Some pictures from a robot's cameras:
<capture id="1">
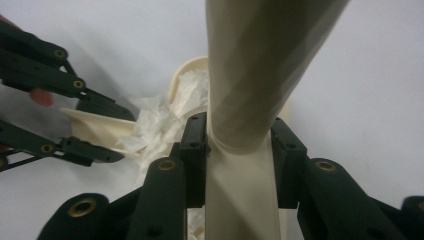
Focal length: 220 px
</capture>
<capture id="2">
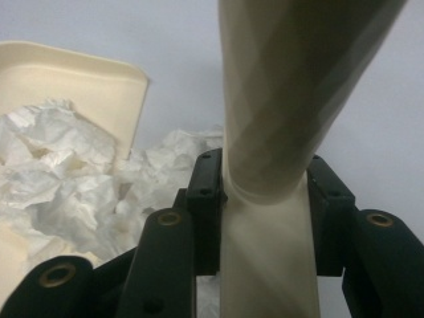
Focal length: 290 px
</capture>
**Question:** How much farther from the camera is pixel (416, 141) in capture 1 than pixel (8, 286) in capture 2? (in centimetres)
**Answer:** 2.6 cm

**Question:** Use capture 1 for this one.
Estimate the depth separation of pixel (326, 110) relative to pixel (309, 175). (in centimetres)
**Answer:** roughly 12.4 cm

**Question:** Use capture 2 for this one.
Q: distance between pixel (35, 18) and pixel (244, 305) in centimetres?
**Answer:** roughly 26.3 cm

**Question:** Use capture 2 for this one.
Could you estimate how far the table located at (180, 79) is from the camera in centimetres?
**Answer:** roughly 21.1 cm

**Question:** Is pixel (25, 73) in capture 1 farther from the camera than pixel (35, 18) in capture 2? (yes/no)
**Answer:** no

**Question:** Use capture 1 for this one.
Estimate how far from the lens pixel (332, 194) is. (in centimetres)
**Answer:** roughly 5.9 cm

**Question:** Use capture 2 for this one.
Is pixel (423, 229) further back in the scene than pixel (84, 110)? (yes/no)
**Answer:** no

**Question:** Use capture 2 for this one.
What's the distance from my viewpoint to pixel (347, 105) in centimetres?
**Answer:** roughly 20.4 cm

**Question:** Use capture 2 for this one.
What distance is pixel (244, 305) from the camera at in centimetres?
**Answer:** roughly 7.1 cm

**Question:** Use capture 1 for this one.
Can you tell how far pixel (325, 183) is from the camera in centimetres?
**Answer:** roughly 6.3 cm

